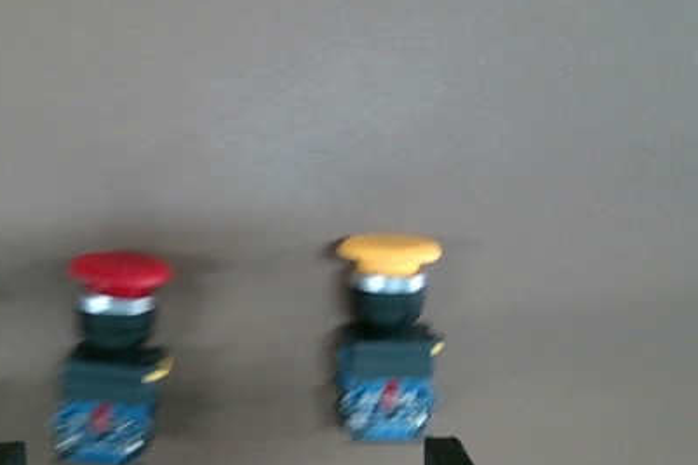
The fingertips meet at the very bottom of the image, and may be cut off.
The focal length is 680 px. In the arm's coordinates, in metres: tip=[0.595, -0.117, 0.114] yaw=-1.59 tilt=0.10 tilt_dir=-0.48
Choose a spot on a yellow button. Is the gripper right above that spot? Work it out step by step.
Yellow button: pixel (390, 335)
Spot straight below the gripper: (229, 342)
Error right in the image ≈ 0.064 m
Error up in the image ≈ 0.005 m
Image right, in the arm's axes = (cos(yaw), sin(yaw)) = (cos(-1.59), sin(-1.59)) = (-0.019, -1.000)
Image up, in the arm's axes = (-sin(yaw), cos(yaw)) = (1.000, -0.019)
Move = error right × image right + error up × image up = 0.064 × (-0.019, -1.000) + 0.005 × (1.000, -0.019) = (0.004, -0.064) m
New position = tip + move = (0.595, -0.117) + (0.004, -0.064) = (0.599, -0.181) m
Length of the move = √(0.004² + (-0.064)²) = 0.064 m
Lined up (within 0.02 m)? 0.064 ≥ 0.02, so no
